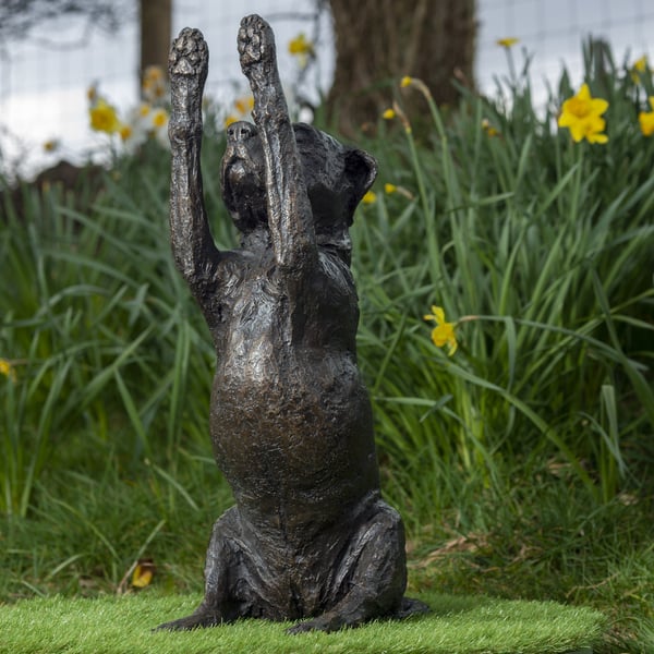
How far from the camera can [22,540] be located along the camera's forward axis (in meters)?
3.75

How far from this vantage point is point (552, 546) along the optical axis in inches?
131

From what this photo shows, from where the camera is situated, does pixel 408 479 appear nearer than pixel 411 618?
No

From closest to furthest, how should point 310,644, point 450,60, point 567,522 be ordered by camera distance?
point 310,644 → point 567,522 → point 450,60

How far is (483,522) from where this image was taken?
3.42 m

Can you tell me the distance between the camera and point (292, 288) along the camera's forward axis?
92.5 inches

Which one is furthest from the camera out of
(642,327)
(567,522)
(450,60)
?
(450,60)

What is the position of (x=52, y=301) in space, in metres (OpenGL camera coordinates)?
(-1.10, 0.10, -4.36)

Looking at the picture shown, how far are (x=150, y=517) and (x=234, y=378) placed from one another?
1.55m

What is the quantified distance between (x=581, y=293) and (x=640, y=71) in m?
1.26

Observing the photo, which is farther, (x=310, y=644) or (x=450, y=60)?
(x=450, y=60)

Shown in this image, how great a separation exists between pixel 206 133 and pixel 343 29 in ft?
3.70

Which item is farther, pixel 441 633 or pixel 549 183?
pixel 549 183

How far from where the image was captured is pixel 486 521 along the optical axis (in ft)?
11.3

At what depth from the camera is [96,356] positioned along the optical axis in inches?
176

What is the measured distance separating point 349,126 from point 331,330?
12.0ft

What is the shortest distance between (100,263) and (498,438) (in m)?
2.10

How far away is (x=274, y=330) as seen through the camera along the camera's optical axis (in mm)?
2398

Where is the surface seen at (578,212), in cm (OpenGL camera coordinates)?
(91, 42, -392)

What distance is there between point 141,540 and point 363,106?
3.08 metres

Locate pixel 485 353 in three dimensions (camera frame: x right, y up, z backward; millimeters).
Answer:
(537, -90, -3674)

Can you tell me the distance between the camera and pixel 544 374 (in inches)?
144

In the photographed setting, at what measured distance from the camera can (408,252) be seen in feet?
14.0
